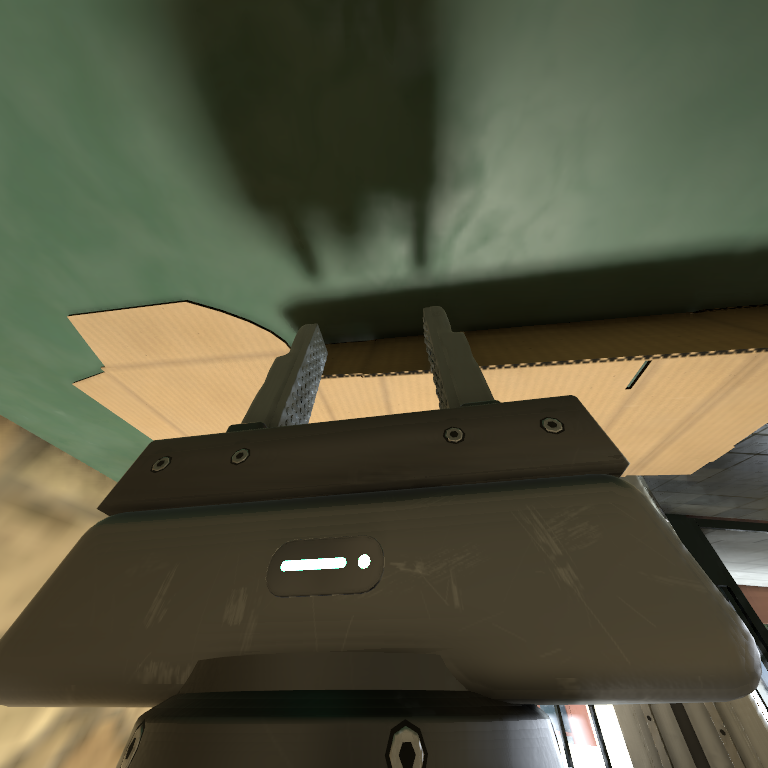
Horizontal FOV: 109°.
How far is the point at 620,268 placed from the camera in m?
0.162

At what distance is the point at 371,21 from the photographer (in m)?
0.103

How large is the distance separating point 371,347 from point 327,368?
4.0cm

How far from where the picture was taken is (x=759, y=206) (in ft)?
0.447

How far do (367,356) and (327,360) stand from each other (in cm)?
2.7

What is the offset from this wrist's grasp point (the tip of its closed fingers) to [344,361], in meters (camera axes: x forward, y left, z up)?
(0.028, 0.020, -0.014)

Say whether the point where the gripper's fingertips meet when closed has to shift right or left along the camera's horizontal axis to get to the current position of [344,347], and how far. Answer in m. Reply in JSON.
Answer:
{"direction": "left", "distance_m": 0.023}

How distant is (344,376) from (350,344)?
0.053 m

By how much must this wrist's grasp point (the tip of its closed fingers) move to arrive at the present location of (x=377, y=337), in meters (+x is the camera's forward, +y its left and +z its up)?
(0.063, -0.001, 0.008)

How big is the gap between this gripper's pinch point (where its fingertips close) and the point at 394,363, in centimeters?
2.5

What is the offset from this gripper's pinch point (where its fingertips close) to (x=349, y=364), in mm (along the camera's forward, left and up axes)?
(22, 16, -16)

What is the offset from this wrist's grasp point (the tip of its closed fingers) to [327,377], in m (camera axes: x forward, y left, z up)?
(0.013, 0.028, -0.025)

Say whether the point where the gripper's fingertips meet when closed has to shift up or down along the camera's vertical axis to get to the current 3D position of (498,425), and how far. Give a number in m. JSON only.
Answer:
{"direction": "down", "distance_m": 0.038}

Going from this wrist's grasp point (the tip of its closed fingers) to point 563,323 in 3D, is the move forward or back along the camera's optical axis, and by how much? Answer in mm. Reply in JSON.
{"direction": "forward", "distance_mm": 40}

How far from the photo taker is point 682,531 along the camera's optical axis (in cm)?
227.1

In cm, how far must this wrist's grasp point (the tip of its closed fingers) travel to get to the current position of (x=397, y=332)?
6.1

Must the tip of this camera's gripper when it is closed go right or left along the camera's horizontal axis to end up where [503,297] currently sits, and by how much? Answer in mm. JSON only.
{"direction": "right", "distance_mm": 86}

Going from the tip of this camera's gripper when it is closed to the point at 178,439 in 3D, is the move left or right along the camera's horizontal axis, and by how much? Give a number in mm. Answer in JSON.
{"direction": "left", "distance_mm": 49}

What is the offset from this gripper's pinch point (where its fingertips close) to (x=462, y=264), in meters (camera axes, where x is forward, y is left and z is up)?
(0.017, -0.054, 0.045)

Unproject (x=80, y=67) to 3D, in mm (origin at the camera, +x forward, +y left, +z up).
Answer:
(117, 131, 136)
